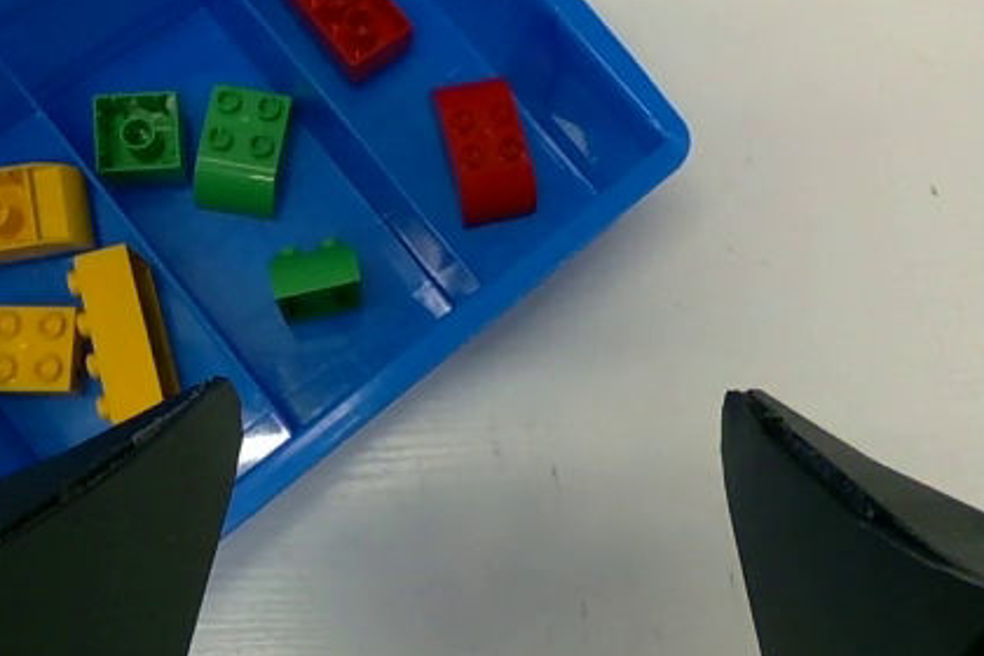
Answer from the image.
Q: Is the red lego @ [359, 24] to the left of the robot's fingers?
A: Yes
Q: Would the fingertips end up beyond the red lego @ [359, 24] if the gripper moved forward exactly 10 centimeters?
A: No
